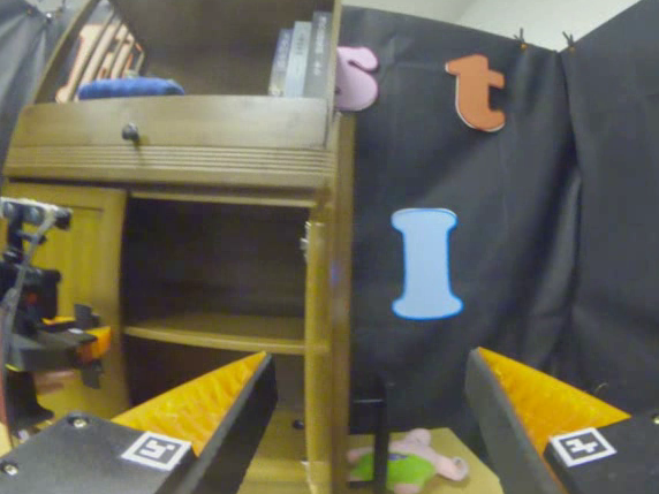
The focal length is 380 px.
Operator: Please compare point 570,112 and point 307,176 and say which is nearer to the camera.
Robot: Point 307,176.
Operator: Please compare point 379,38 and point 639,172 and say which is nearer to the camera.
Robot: Point 639,172.
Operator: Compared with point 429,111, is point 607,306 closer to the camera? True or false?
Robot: True.
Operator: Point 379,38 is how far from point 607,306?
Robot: Approximately 1.145 m.
